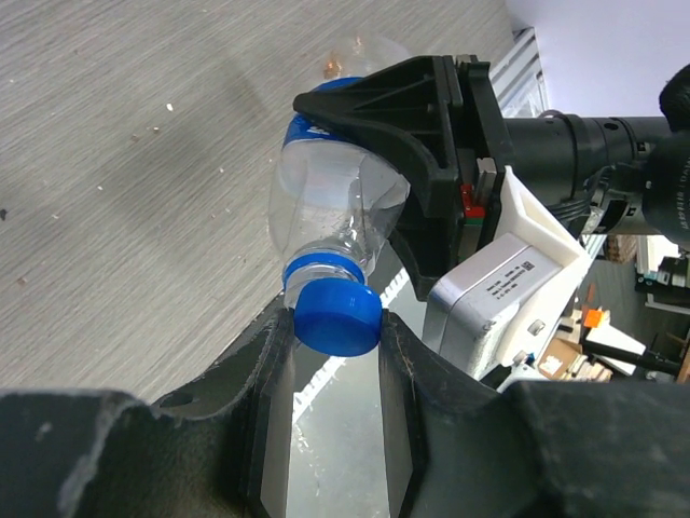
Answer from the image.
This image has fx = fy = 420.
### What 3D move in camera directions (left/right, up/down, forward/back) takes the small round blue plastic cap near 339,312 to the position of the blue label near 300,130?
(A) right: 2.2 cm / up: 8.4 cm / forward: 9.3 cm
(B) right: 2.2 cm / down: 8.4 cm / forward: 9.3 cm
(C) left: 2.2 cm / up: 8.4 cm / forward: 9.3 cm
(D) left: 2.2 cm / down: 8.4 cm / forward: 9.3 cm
(C)

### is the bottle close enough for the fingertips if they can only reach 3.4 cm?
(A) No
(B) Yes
(A)

